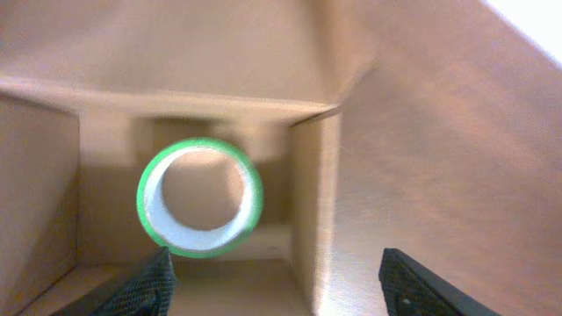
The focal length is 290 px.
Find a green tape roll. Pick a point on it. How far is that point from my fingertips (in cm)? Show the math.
Where the fingertips would meet: at (277, 261), depth ≈ 9.5 cm
Green tape roll: at (191, 242), depth ≈ 23.4 cm
Forward = object depth - fingertip depth = 23.4 - 9.5 = 13.9 cm
Right of the fingertips ≈ -7.1 cm
Down from the fingertips ≈ 3.6 cm
Distance = √(forward² + right² + down²) = √(13.9² + (-7.1)² + 3.6²) = 16.0 cm
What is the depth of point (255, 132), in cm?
27.5
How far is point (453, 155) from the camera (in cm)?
32.0
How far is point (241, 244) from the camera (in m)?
0.275
